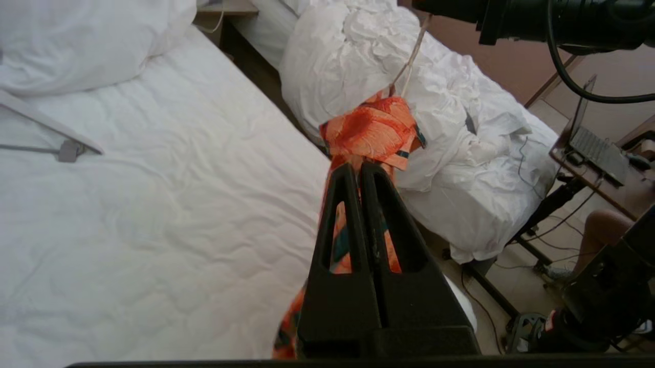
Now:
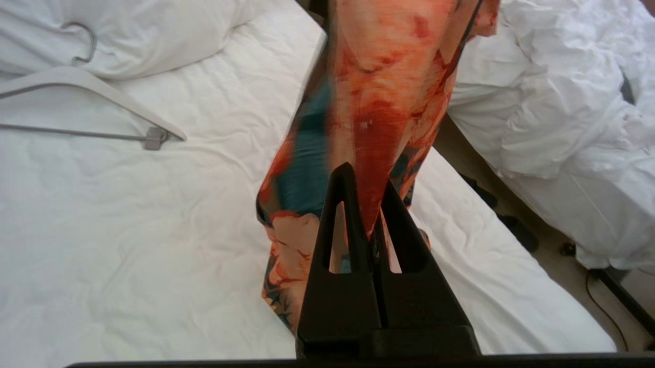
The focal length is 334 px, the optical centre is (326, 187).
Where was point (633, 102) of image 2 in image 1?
[475, 132]
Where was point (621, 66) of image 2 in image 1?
[465, 107]
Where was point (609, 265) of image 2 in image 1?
[473, 258]
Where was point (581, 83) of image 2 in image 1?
[438, 116]
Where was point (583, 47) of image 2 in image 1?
[438, 91]
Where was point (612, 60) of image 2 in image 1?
[459, 102]
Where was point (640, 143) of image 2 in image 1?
[480, 161]
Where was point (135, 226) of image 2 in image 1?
[51, 232]
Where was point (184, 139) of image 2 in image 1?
[102, 152]
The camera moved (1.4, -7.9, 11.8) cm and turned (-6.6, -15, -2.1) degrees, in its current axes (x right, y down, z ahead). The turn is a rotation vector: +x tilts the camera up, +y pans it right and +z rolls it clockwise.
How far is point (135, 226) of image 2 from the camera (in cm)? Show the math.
In image 1: (51, 232)
Lens distortion: small
With the camera's turn undone = (51, 232) rotated by (6.6, 15, 2.1) degrees = (175, 182)
Parallax in y = 182 - 226 = -44 px
Pixels from centre = 182 - 187 = -5 px
Depth = (focal length × move down - pixels from centre × move ahead) / parallax = (334 × (-7.9) - (-5) × 11.8) / (-44) = (-2638.6 - (-59)) / (-44) = -2579.6 / (-44) = 58.6 cm
